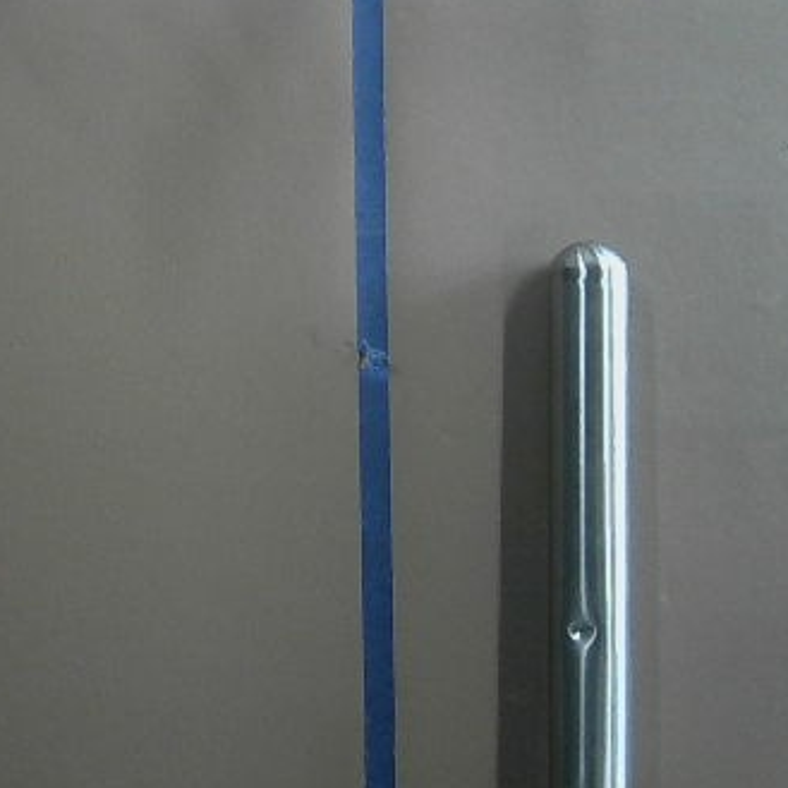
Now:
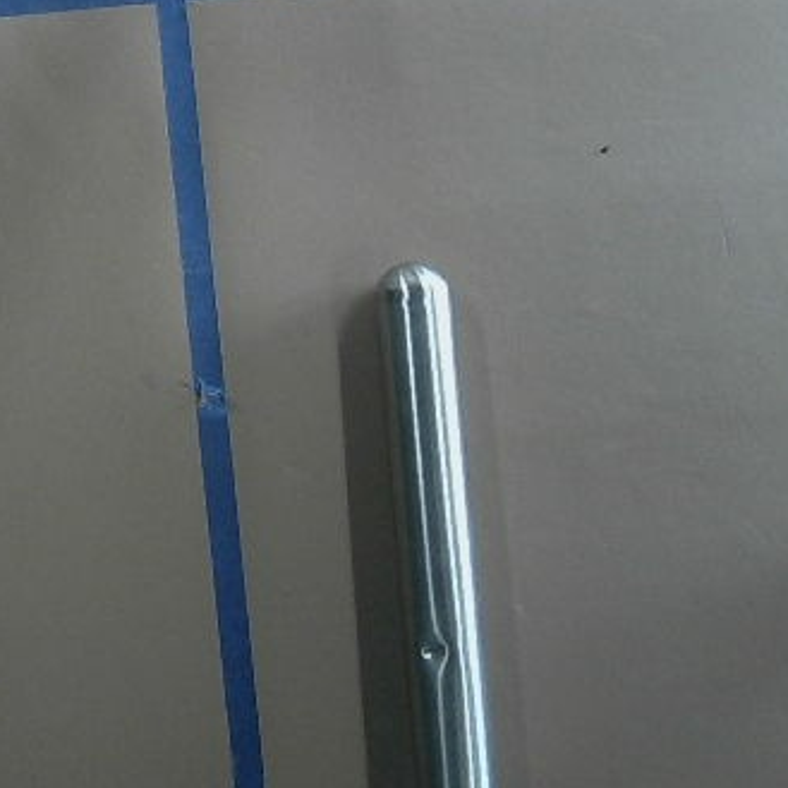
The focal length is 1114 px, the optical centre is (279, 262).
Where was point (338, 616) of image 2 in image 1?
[482, 588]
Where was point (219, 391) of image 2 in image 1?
[382, 354]
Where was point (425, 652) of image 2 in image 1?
[571, 631]
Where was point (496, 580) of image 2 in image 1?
[645, 568]
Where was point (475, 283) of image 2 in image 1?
[648, 269]
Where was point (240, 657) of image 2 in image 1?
[382, 618]
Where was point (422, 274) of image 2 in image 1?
[601, 254]
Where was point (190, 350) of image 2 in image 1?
[357, 311]
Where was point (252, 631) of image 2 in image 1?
[396, 593]
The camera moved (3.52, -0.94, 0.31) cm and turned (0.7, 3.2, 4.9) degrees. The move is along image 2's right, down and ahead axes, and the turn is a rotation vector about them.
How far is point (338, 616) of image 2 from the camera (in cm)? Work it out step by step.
Match in image 1: (482, 588)
Lens distortion: small
Corrected for the turn = (482, 588) rotated by (-0.7, -3.2, -4.9) degrees = (446, 584)
Shift in x = 446 − 338 = 108 px
Pixels from centre = 446 − 279 = 167 px
Depth = (focal length × move right − pixels from centre × move ahead) / shift = (1114 × 3.52 − 167 × 0.31) / 108 = (3921.28 − 51.77) / 108 = 3869.51 / 108 = 35.8 cm
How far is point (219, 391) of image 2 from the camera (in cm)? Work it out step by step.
Match in image 1: (382, 354)
Lens distortion: small
Corrected for the turn = (382, 354) rotated by (-0.7, -3.2, -4.9) degrees = (328, 361)
Shift in x = 328 − 219 = 109 px
Pixels from centre = 328 − 279 = 49 px
Depth = (focal length × move right − pixels from centre × move ahead) / shift = (1114 × 3.52 − 49 × 0.31) / 109 = (3921.28 − 15.19) / 109 = 3906.09 / 109 = 35.8 cm
